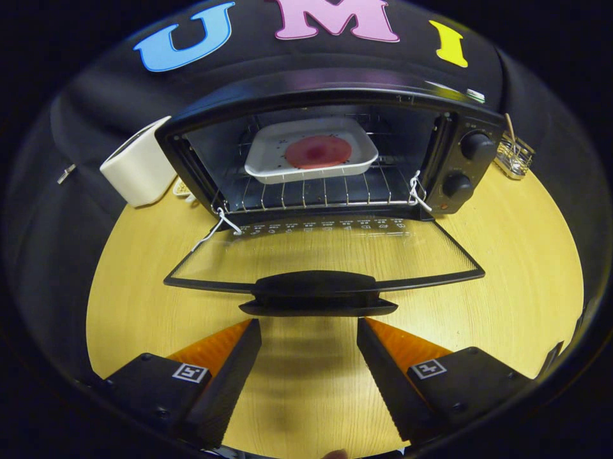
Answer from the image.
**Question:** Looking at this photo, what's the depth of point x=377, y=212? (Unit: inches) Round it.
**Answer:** about 10 inches

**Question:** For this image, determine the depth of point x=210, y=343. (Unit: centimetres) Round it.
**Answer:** about 10 centimetres

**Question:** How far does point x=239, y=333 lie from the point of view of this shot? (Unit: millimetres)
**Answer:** about 119 millimetres

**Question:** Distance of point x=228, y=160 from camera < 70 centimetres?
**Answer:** yes

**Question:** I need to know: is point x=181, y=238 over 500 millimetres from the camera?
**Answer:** no

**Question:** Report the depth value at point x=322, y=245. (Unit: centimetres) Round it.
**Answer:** about 25 centimetres

